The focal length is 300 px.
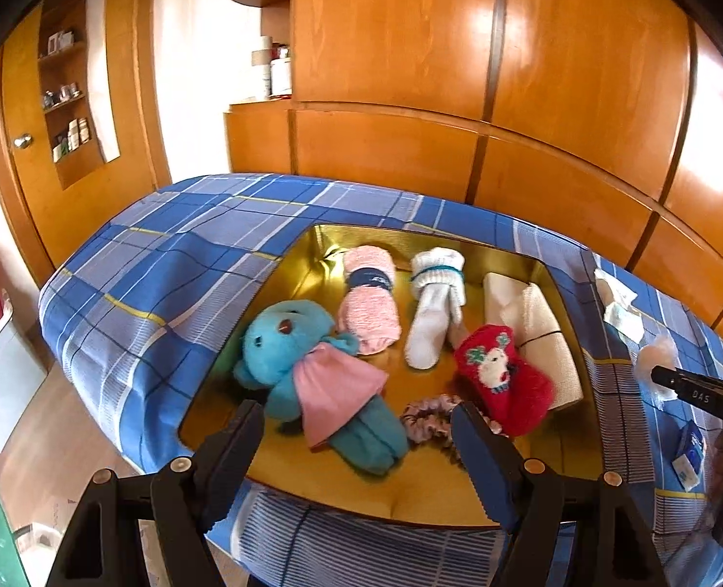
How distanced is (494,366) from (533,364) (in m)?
0.045

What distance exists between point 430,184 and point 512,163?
0.168 metres

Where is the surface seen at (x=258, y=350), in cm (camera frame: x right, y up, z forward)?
(-7.2, -3.9, 19.7)

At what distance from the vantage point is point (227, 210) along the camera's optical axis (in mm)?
479

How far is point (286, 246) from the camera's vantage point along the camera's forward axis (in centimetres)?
38.6

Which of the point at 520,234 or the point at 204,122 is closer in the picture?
the point at 520,234

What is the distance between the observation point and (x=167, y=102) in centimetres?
114.6

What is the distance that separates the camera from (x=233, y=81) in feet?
3.272

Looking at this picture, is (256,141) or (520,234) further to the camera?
(256,141)

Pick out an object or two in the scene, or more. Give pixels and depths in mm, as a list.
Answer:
- rolled pink towel (369,299): 248 mm
- blue plaid cover (175,256): 350 mm
- pink dress (311,372): 195 mm
- gold-lined box (306,479): 172 mm
- pink scrunchie (430,416): 191 mm
- folded cream cloth (544,333): 210 mm

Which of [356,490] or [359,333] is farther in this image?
[359,333]

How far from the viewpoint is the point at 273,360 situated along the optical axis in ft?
0.634

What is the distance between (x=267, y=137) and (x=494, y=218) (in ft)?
1.709

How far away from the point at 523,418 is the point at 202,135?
170.4 cm

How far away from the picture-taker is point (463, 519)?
149 mm

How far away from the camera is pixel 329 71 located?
0.461 metres

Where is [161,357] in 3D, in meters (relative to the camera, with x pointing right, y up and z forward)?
(-0.189, -0.056, 0.231)

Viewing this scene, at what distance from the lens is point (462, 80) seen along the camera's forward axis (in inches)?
15.54
